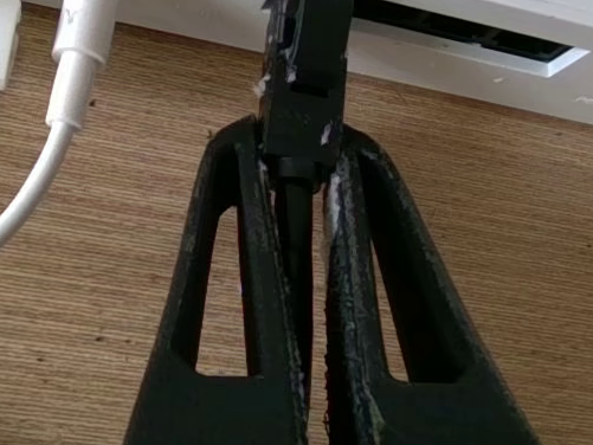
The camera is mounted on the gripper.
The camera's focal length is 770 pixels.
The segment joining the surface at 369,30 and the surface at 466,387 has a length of 67 mm.
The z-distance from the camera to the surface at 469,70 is 138 mm.
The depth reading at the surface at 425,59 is 136 mm.
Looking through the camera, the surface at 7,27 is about 100 mm away.
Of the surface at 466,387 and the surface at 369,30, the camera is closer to the surface at 466,387.
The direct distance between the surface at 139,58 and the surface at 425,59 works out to 50 mm.
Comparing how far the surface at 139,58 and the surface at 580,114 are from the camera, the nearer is the surface at 139,58.
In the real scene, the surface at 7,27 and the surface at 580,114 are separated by 108 mm, point to point.
